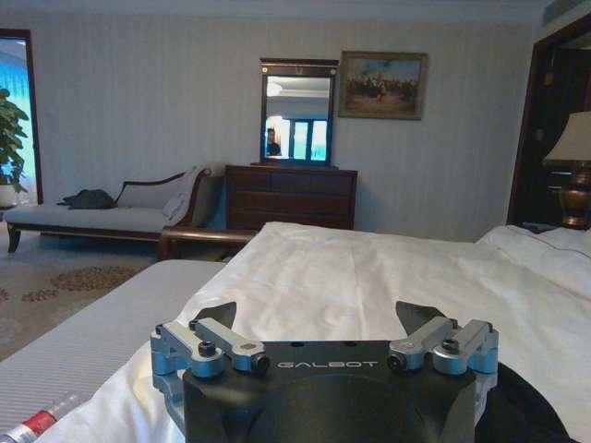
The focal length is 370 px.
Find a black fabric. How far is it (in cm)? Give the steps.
Location: (95, 198)
Edges: (63, 199), (113, 199)
Span in the image = 113 − 63 = 50 px
Physical span ≈ 49.1 cm
Distance from the camera = focal length × physical span / span in the image = 370 × 49.1 / 50 = 363.3 cm
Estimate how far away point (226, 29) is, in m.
3.395
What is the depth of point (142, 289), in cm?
133.9
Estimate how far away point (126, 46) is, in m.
3.479
